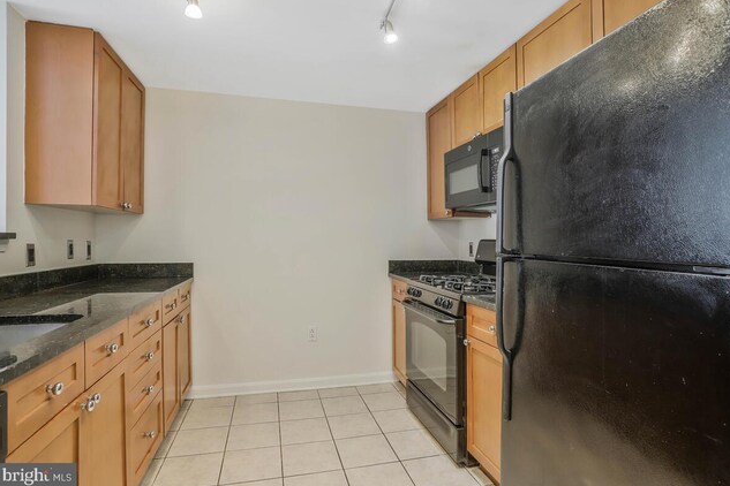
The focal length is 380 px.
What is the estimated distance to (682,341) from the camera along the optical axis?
74 cm

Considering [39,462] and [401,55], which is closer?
[39,462]

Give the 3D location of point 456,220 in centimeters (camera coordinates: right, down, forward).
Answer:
(79, -20, 326)

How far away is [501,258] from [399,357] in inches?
75.2

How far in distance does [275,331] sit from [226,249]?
74 centimetres

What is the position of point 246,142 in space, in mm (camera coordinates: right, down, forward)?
(-915, -777, 2899)

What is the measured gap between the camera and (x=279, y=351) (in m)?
2.96

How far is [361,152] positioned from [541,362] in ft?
7.74

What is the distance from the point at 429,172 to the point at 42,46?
2563 mm

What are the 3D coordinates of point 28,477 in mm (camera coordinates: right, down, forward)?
(-797, 555, 890)

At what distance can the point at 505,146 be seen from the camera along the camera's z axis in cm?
128

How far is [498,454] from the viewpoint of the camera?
169cm

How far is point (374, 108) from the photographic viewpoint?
3.14 m

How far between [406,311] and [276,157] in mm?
1557

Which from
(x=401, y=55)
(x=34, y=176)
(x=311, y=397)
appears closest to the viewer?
(x=34, y=176)

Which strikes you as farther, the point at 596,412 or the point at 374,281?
the point at 374,281

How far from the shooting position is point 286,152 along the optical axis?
9.77 ft

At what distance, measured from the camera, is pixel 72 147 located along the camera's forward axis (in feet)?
6.32

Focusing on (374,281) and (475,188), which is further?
(374,281)

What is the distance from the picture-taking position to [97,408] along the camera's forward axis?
125 cm

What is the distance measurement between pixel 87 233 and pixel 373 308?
2.13 meters

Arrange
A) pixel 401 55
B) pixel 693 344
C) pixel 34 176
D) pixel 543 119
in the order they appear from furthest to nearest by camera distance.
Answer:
pixel 401 55, pixel 34 176, pixel 543 119, pixel 693 344

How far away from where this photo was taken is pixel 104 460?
1.30m
